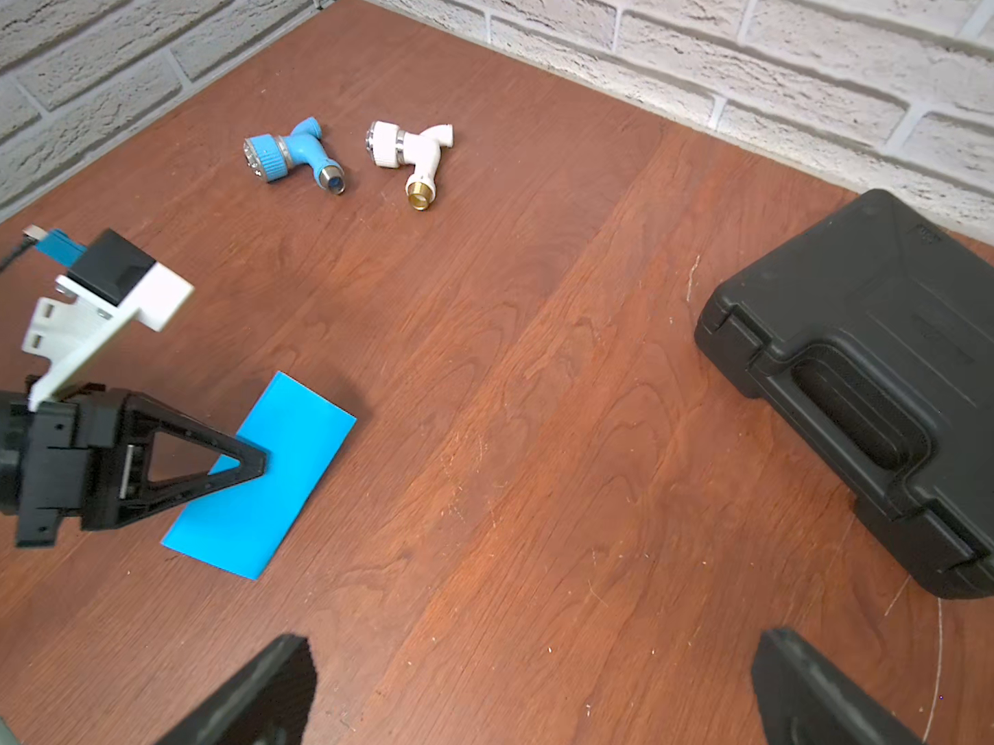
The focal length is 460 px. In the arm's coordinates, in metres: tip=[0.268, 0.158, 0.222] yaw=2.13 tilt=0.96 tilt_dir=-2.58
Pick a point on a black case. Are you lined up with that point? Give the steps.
Black case: pixel (981, 422)
Spot straight below the gripper: (542, 663)
Gap right in the image ≈ 0.276 m
Gap up in the image ≈ 0.124 m
Image right, in the arm's axes = (cos(yaw), sin(yaw)) = (cos(2.13), sin(2.13)) = (-0.531, 0.848)
Image up, in the arm's axes = (-sin(yaw), cos(yaw)) = (-0.848, -0.531)
Move = gap right * image right + gap up * image up = 0.276 * (-0.531, 0.848) + 0.124 * (-0.848, -0.531) = (-0.252, 0.168) m
New position = tip + move = (0.268, 0.158) + (-0.252, 0.168) = (0.016, 0.326) m
Distance to move = sqrt((-0.252)^2 + 0.168^2) = 0.303 m
Lined up (within 0.02 m)? 0.303 >= 0.02, so no
